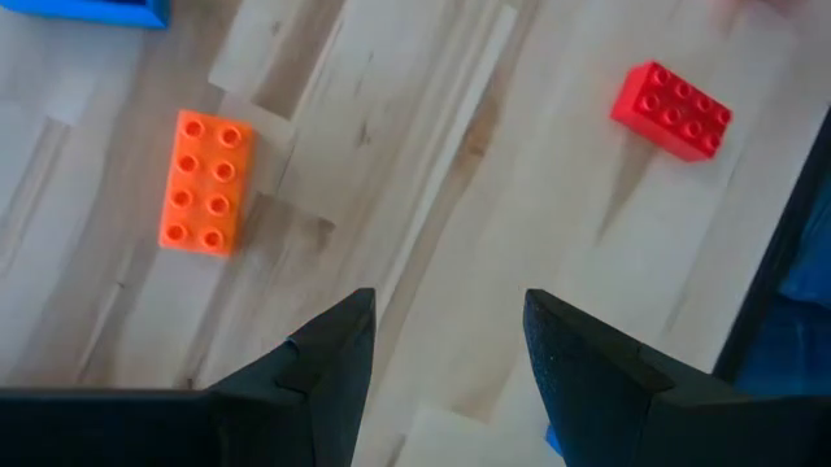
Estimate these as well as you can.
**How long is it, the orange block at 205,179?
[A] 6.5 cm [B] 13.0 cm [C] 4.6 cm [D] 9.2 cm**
A

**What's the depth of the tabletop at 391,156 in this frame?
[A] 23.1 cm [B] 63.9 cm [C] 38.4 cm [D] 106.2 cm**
A

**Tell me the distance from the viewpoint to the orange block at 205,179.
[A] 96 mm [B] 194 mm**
B

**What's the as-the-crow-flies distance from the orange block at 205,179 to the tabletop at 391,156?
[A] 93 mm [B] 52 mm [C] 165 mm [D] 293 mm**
A

